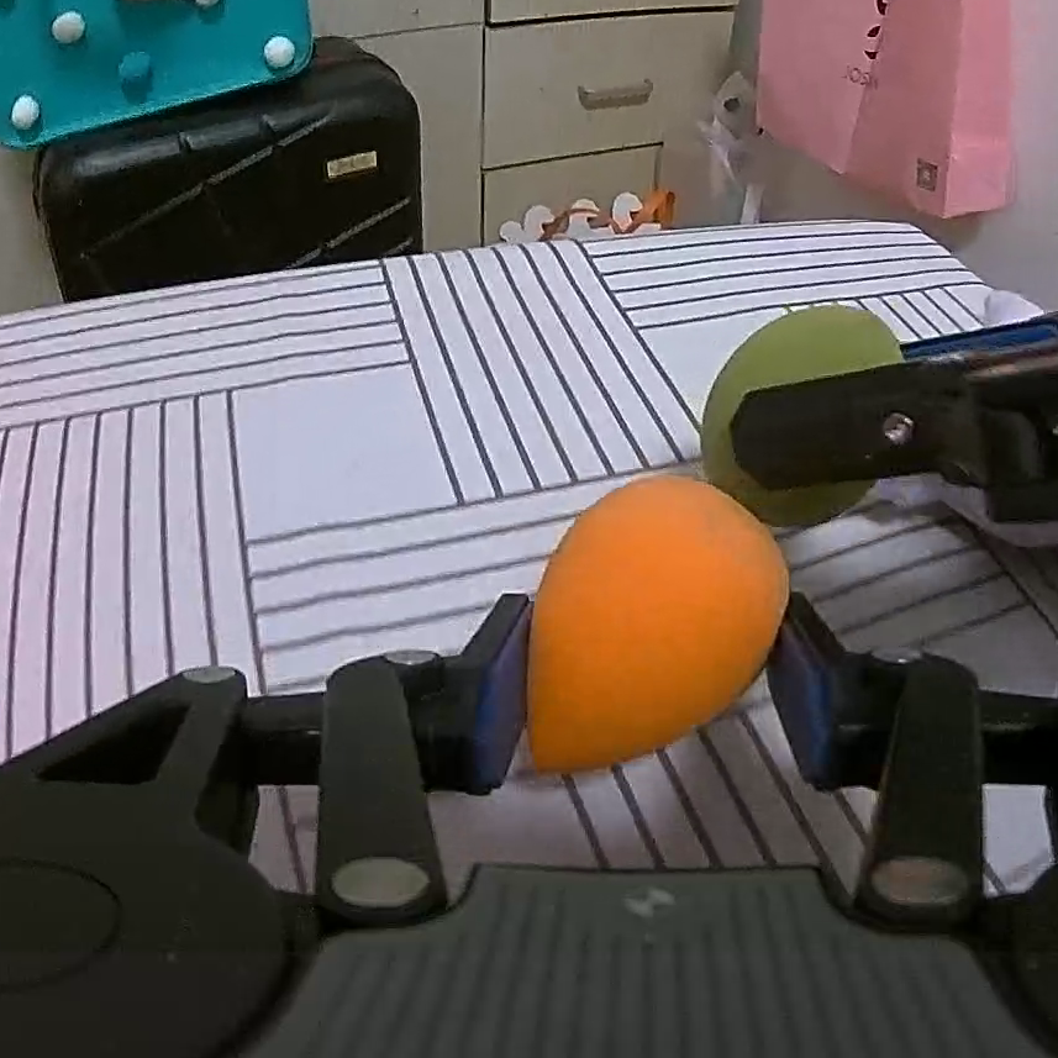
Operator: Suppose I mirror this picture across its vertical axis. Would the green ball then appear on the left or right?
a: right b: left
Robot: b: left
Operator: If you covered the left half of this photo with your hand, would most of the green ball still be visible?
a: yes b: no
Robot: a: yes
Operator: With y growing downward, would a filter keeping objects whose y is smaller than the y of the orange egg-shaped soft toy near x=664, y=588 keep the green ball?
a: yes b: no
Robot: a: yes
